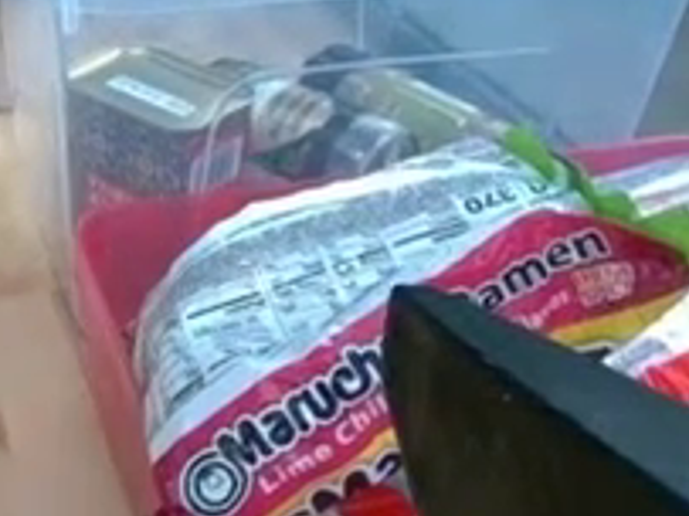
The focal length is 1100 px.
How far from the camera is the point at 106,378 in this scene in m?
0.333

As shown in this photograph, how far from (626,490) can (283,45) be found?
0.903 ft

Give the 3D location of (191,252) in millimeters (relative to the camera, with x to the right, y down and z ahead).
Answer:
(-40, -1, 291)

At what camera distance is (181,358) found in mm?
263

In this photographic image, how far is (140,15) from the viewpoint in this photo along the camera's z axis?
311mm

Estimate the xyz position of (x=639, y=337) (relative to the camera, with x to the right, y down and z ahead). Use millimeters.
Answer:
(68, 18, 290)

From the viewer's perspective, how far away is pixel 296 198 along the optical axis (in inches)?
11.97

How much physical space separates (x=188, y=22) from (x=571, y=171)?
0.376 ft

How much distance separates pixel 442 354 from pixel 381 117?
26.3cm

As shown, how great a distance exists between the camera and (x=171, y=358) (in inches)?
10.53

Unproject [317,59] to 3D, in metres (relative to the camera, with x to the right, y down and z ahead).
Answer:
(-0.009, -0.062, 0.349)

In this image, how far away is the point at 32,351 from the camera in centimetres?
39.7

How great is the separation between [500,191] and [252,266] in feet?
0.216

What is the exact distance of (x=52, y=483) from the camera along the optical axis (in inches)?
13.68

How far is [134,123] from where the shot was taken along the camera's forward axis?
0.343 metres

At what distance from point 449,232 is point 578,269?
31mm

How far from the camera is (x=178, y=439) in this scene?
0.248 metres
